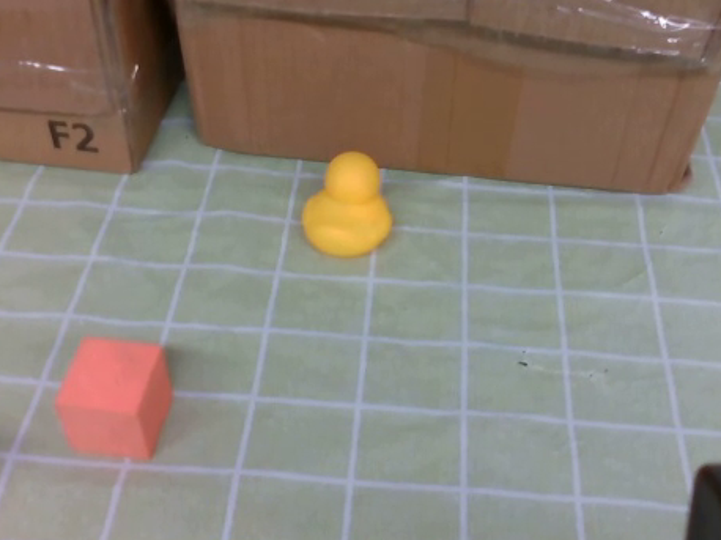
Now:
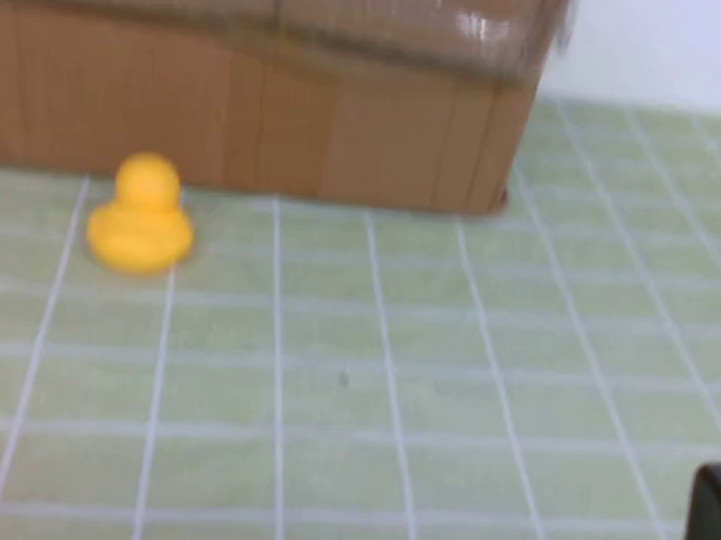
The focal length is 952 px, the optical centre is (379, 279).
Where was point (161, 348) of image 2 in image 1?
[364, 330]
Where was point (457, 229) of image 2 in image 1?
[637, 207]
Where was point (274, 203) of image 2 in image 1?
[463, 187]
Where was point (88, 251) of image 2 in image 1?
[304, 235]
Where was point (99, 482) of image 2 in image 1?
[318, 453]
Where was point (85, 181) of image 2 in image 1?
[299, 162]
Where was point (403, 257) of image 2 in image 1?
[583, 237]
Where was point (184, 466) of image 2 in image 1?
[385, 442]
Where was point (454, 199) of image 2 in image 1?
[635, 177]
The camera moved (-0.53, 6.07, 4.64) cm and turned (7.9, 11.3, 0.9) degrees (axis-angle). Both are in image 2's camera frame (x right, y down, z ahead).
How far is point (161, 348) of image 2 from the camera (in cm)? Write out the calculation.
Same point in image 1: (364, 330)
Lens distortion: small
With the camera's turn undone = (364, 330) rotated by (-7.9, -11.3, -0.9) degrees = (173, 468)
Shift in y = 468 − 348 = 120 px
Pixels from centre = 468 − 279 = 189 px
Depth = (focal length × move down − pixels from centre × move ahead) ÷ shift = (952 × 6.07 − 189 × 4.64) ÷ 120 = (5778.64 − 876.96) ÷ 120 = 4901.68 ÷ 120 = 40.8 cm
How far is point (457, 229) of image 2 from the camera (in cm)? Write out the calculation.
Same point in image 1: (637, 207)
Lens distortion: small
With the camera's turn undone = (637, 207) rotated by (-7.9, -11.3, -0.9) degrees = (443, 337)
Shift in y = 337 − 229 = 108 px
Pixels from centre = 337 − 279 = 58 px
Depth = (focal length × move down − pixels from centre × move ahead) ÷ shift = (952 × 6.07 − 58 × 4.64) ÷ 108 = (5778.64 − 269.12) ÷ 108 = 5509.52 ÷ 108 = 51.0 cm
